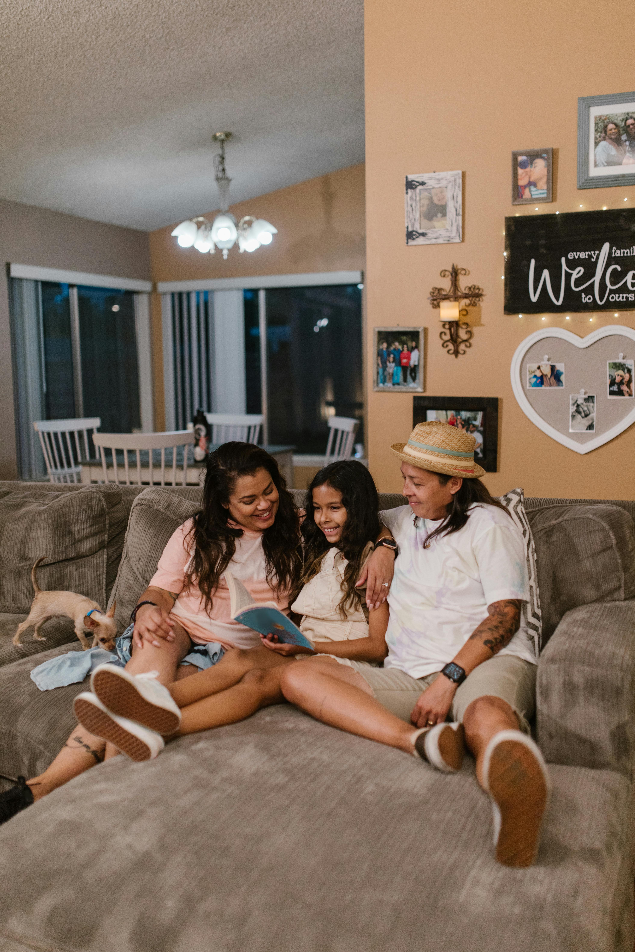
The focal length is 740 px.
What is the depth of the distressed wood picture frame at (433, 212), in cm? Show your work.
Edge pixels: (433, 172), (433, 244)
Physical span ~ 30.3 cm
Span in pixels = 244 - 172 = 72 px
Distance from the camera = focal length * physical span / span in pixels = 740 * 30.3 / 72 = 311.4 cm
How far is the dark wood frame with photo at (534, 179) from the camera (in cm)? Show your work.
Edge pixels: (532, 149), (532, 203)
Physical span ~ 21.9 cm
Span in pixels = 203 - 149 = 54 px
Distance from the camera = focal length * physical span / span in pixels = 740 * 21.9 / 54 = 300.1 cm
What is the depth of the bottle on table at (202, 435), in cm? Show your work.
Edge pixels: (200, 408), (201, 461)
Physical span ~ 31.8 cm
Span in pixels = sqrt((201 - 200)**2 + (461 - 408)**2) = 53 px
Distance from the camera = focal length * physical span / span in pixels = 740 * 31.8 / 53 = 444.0 cm
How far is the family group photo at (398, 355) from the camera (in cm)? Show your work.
Edge pixels: (398, 328), (398, 391)
Physical span ~ 28.1 cm
Span in pixels = 391 - 328 = 63 px
Distance from the camera = focal length * physical span / span in pixels = 740 * 28.1 / 63 = 330.1 cm
